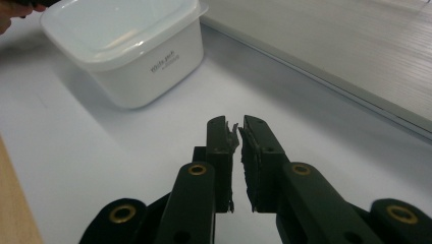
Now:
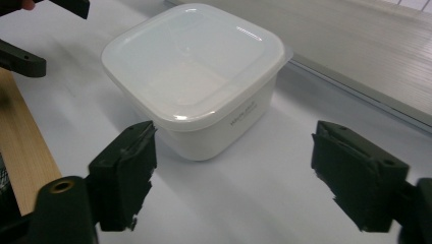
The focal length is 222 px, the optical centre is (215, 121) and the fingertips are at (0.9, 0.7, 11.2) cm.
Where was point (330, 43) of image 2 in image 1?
[327, 41]
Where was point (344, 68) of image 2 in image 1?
[343, 71]
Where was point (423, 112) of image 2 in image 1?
[425, 118]
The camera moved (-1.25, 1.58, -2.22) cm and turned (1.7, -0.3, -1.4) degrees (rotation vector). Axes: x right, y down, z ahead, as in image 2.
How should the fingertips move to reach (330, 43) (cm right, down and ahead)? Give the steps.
Same point in image 1: (327, 41)
Lens distortion: small
With the camera's turn undone = (327, 41) rotated by (-1.7, 0.3, 1.4) degrees = (329, 51)
Shift in y = 51 − 43 = 8 px, too small to triangulate
Estimated depth ≈ 23.5 cm
Right of the camera ≈ 12.3 cm
Down from the camera ≈ -8.4 cm
From the fingertips = (right, down, depth) − fingertips = (12.3, -8.4, 23.5) − (0.9, 0.7, 11.2) = (11.4, -9.1, 12.3) cm
Between the fingers? no
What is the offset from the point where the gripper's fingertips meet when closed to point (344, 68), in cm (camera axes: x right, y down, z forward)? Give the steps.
Same point in image 1: (343, 71)
Lens distortion: small
With the camera's turn undone = (343, 71) rotated by (-1.7, 0.3, 1.4) degrees = (345, 81)
Shift in y = 81 − 68 = 13 px
Pixels from centre = 81 − 121 = -40 px
Depth = (focal length × move down − pixels from centre × move ahead) ÷ shift = (222 × 1.58 − (-40) × (-2.22)) ÷ 13 = (350.76 − 88.8) ÷ 13 = 261.96 ÷ 13 = 20.2 cm
Right of the camera ≈ 11.9 cm
Down from the camera ≈ -4.9 cm
From the fingertips = (right, down, depth) − fingertips = (11.9, -4.9, 20.2) − (0.9, 0.7, 11.2) = (11.0, -5.6, 9.0) cm
Between the fingers? no
